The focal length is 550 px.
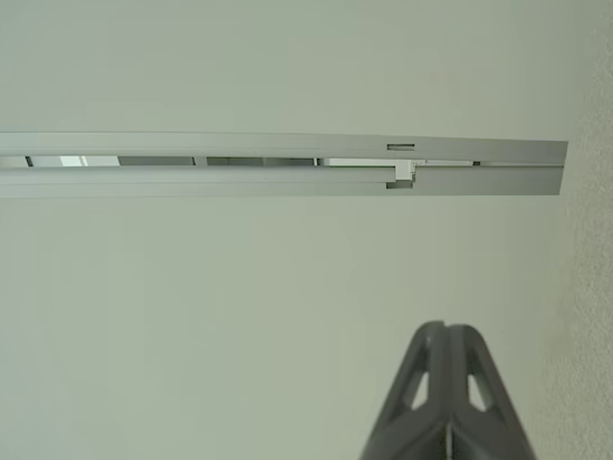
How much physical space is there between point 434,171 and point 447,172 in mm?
15

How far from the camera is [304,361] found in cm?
75.7

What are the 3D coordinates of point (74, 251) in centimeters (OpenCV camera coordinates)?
(-26.7, 2.9, 72.2)

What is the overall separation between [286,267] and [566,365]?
0.414m

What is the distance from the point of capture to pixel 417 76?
1.998 feet

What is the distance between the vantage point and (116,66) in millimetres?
638

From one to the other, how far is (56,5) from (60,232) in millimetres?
246

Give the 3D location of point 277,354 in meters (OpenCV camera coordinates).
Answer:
(-0.037, 0.169, 0.758)

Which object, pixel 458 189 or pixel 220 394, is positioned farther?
pixel 220 394

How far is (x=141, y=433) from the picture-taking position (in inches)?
32.89

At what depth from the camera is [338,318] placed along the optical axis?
0.732 m

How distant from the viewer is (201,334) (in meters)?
0.755

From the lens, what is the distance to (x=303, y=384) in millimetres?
773

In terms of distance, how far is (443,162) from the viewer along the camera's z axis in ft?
2.121

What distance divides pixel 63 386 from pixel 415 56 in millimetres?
632

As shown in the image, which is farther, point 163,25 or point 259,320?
point 259,320

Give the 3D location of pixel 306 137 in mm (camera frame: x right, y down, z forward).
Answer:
(4, -103, 653)

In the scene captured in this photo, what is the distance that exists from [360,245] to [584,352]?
0.401 m

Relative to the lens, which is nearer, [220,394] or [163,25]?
[163,25]

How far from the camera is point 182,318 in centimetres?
74.7

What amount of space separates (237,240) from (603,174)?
0.477m
